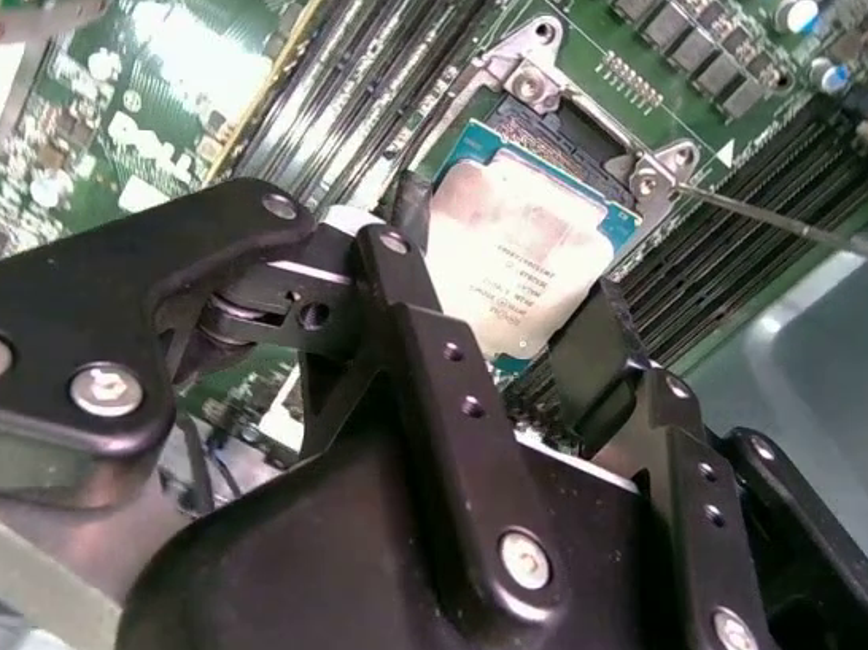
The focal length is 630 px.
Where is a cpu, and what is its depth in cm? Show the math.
Position in the image: (528, 245)
Opposite edges: (429, 201), (584, 298)
Apparent size = sqrt((584 - 429)**2 + (298 - 201)**2) = 183 px
Physical size ~ 4.4 cm
Distance from the camera = focal length * physical size / apparent size = 630 * 4.4 / 183 = 15.1 cm
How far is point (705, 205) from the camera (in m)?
0.196
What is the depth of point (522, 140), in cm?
18.4
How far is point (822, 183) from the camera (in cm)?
18.9
